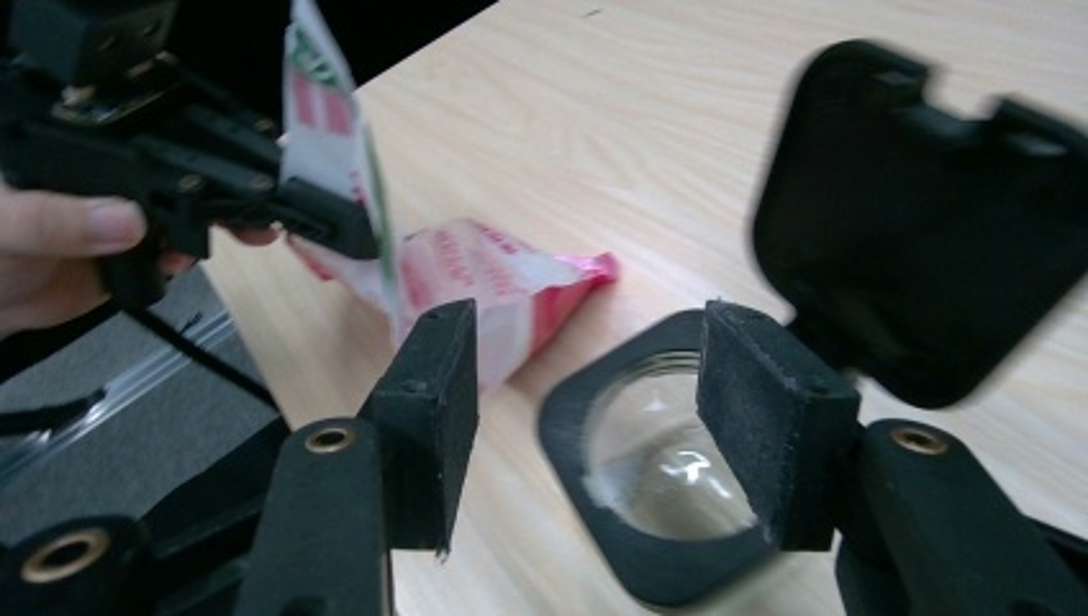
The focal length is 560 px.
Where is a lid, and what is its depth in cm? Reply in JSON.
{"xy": [925, 219], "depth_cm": 11.9}
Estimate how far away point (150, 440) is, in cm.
106.4
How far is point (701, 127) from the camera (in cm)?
36.3
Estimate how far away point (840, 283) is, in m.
0.147
